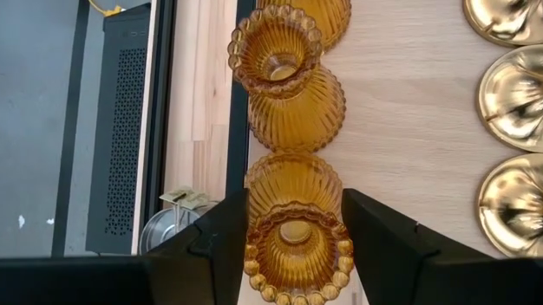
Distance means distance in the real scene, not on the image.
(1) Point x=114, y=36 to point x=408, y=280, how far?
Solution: around 0.722 m
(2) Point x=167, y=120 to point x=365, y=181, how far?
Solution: around 0.286 m
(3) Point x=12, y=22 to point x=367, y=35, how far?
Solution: around 2.140 m
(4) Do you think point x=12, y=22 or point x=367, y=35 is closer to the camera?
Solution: point x=367, y=35
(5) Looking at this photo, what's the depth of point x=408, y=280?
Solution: around 0.063 m
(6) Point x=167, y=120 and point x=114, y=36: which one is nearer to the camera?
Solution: point x=167, y=120
